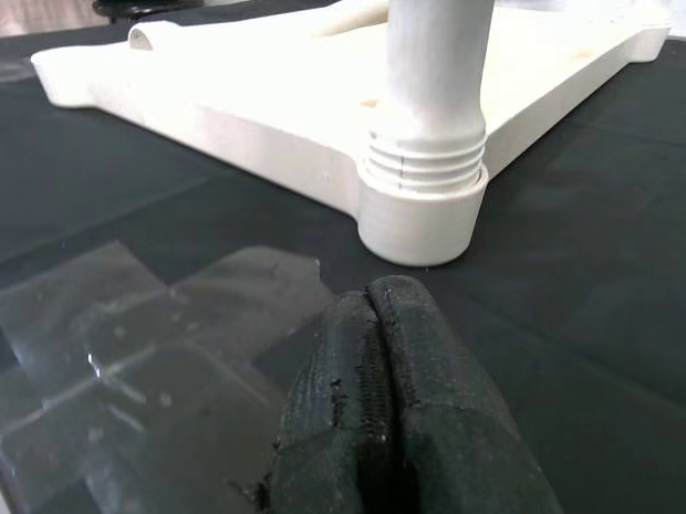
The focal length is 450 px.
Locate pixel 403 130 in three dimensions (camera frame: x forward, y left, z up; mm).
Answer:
(150, -20, 42)

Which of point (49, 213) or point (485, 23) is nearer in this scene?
point (485, 23)

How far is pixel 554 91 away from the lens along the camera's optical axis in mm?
267

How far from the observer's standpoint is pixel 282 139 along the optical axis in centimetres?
21.3

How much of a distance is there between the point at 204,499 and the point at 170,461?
0.048 ft

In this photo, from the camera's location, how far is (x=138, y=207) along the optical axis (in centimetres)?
21.9

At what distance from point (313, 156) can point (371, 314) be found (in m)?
0.138

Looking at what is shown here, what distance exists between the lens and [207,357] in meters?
0.145

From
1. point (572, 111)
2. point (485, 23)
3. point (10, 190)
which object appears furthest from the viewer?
point (572, 111)

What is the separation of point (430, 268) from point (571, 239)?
0.072 meters

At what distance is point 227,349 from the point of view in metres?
0.147

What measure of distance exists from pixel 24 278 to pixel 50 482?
3.82 inches

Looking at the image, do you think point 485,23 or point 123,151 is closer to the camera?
point 485,23

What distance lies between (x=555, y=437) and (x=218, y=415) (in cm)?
9.6

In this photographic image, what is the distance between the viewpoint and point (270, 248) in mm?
191

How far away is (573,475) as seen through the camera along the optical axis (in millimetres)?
114

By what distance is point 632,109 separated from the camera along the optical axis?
0.343 metres

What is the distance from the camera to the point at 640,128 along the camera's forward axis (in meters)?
0.312

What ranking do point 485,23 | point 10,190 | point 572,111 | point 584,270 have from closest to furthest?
point 485,23, point 584,270, point 10,190, point 572,111

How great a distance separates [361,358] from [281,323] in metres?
0.093

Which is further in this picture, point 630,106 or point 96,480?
point 630,106

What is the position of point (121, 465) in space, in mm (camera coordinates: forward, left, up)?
(116, 58, -55)

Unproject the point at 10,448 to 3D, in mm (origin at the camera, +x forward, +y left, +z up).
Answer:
(119, 90, -52)
